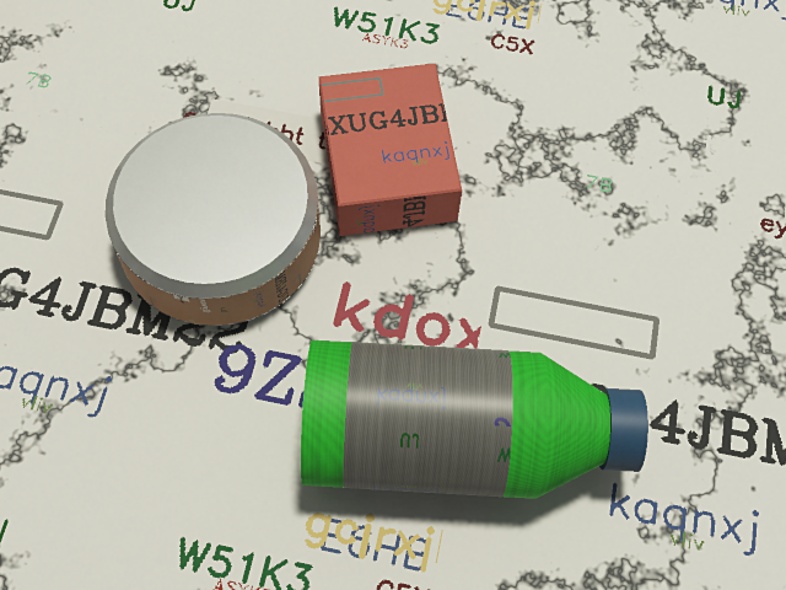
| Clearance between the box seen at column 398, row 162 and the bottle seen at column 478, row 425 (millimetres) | 61 mm |
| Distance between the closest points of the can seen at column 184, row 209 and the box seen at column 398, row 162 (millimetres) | 7 mm |
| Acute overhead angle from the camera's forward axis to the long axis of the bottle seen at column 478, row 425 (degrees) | 90 deg |
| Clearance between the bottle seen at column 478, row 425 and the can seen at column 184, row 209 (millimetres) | 31 mm |
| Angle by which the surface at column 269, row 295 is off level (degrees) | 90 deg |
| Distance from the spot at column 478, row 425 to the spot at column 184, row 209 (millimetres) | 146 mm |
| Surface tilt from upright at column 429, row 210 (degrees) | 0 deg |
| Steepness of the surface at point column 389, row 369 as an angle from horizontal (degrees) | 20 deg |
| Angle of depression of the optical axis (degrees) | 65 deg |
